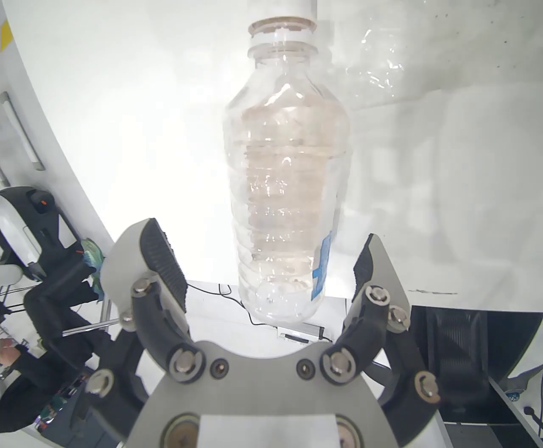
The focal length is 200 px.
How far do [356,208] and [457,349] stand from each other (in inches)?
29.13

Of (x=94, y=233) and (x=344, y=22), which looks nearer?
(x=344, y=22)

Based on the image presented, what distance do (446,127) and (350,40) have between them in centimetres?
7.2

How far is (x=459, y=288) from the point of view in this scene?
154 mm

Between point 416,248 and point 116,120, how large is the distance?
26.6 centimetres

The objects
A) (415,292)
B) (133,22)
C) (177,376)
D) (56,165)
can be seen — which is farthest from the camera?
(56,165)

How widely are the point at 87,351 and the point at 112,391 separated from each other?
1.550 metres

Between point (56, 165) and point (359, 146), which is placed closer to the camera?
point (359, 146)

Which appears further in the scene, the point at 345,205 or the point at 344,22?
the point at 345,205

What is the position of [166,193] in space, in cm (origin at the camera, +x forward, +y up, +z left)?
(19.2, 3.2, 9.3)

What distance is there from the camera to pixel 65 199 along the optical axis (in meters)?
1.286

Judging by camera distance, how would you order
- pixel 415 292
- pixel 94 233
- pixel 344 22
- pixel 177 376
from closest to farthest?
pixel 177 376, pixel 344 22, pixel 415 292, pixel 94 233

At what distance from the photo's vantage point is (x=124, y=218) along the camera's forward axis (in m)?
0.232

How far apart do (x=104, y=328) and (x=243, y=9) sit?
5.575ft

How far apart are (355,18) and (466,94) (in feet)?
0.234

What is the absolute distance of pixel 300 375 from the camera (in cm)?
6.0

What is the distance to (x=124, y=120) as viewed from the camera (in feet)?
0.543

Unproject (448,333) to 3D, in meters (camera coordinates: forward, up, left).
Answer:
(0.561, -0.316, -0.546)

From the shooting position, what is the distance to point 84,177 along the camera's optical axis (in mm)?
219

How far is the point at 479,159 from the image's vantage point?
4.35 inches

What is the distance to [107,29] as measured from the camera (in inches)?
5.15

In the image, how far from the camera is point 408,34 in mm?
93

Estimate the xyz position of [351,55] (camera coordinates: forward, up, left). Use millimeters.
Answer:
(105, 93, -48)
